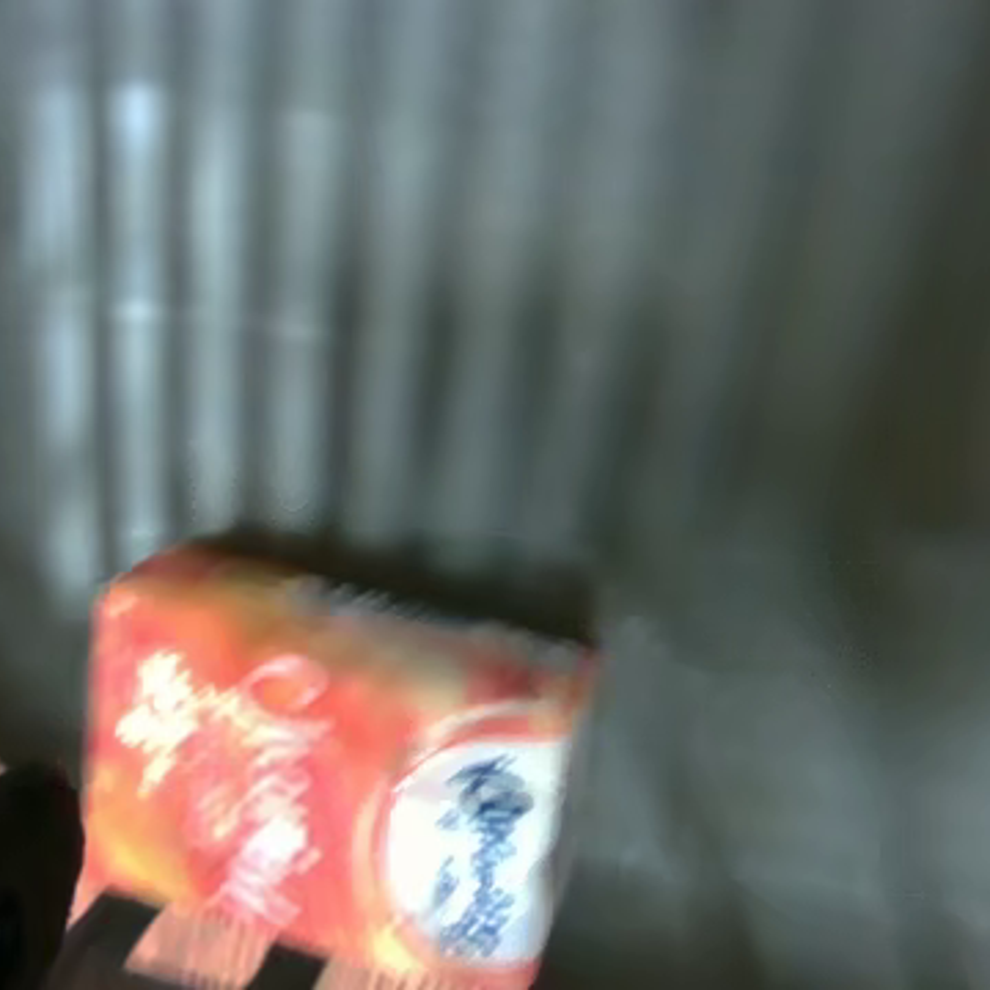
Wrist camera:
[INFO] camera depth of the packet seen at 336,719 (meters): 0.126
